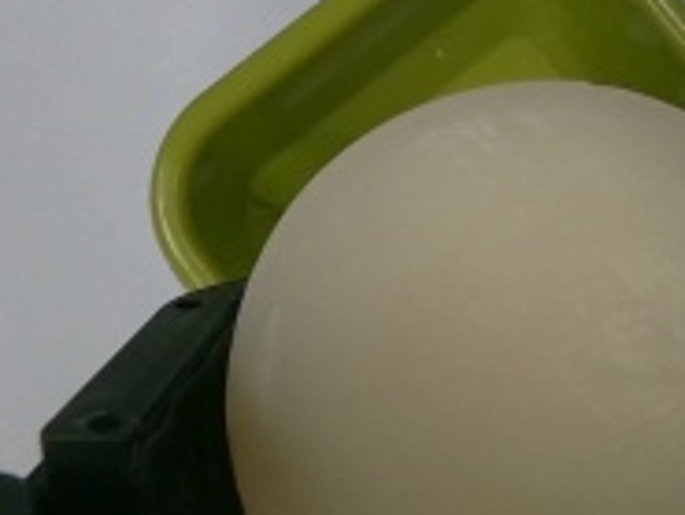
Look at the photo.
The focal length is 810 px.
(1) ok so the cream ball seen at (x=553, y=390) and the green dish seen at (x=279, y=135), which one is further away from the camera in this shot
[A] the cream ball [B] the green dish
Solution: [B]
(2) Along the viewing direction, how far away is the spot at pixel (x=205, y=276)?
[A] 40.2 centimetres [B] 7.8 centimetres [C] 13.4 centimetres [D] 23.2 centimetres
Solution: [C]
(3) I'd like the distance from the camera to the spot at pixel (x=20, y=142).
[A] 18.3 centimetres [B] 4.2 centimetres [C] 2.0 centimetres [D] 8.8 centimetres
Solution: [A]
(4) Which is farther out, the spot at pixel (x=612, y=72) or the spot at pixel (x=479, y=394)?
[A] the spot at pixel (x=612, y=72) [B] the spot at pixel (x=479, y=394)
Solution: [A]
(5) what is distance of the spot at pixel (x=423, y=98) to the camera
[A] 31.3 centimetres [B] 15.5 centimetres
Solution: [B]
(6) Tell me the distance from the viewpoint to the spot at pixel (x=468, y=324).
[A] 3.9 centimetres [B] 2.2 centimetres [C] 7.2 centimetres [D] 13.0 centimetres
Solution: [C]
(7) How much distance separates the camera from the spot at pixel (x=468, y=153)?
[A] 3.3 centimetres [B] 7.5 centimetres [C] 4.9 centimetres [D] 11.2 centimetres
Solution: [B]
